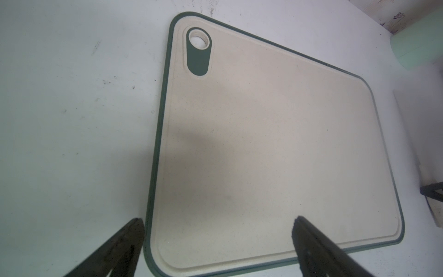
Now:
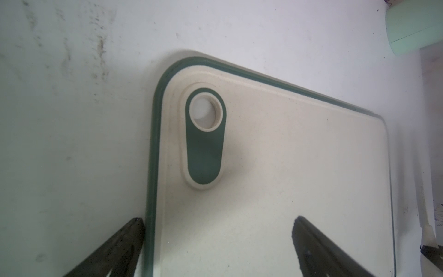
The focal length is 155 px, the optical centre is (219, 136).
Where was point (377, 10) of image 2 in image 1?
[378, 35]
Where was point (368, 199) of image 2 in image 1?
[377, 155]
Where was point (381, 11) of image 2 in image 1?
[385, 36]
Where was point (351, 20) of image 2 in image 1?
[352, 35]
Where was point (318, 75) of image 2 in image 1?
[323, 56]
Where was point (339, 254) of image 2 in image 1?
on the gripper
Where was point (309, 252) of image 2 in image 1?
on the gripper
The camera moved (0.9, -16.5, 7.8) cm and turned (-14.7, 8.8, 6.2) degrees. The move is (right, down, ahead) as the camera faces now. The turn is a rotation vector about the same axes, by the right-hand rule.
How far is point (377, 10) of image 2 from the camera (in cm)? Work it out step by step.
In image 1: (378, 35)
Lens distortion: small, but non-square pixels can throw off triangulation
Depth by eye ≈ 32.1 cm
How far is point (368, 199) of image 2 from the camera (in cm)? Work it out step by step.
In image 1: (377, 155)
Lens distortion: small
Corrected for the turn = (377, 155) rotated by (14.7, -8.8, -6.2) degrees = (335, 101)
Shift in y = 101 − 199 = -98 px
Pixels from centre = 101 − 136 = -35 px
Depth = (focal length × move down − pixels from centre × move ahead) ÷ shift = (155 × (-16.5) − (-35) × 7.8) ÷ (-98) = (-2557.5 − (-273)) ÷ (-98) = -2284.5 ÷ (-98) = 23.3 cm
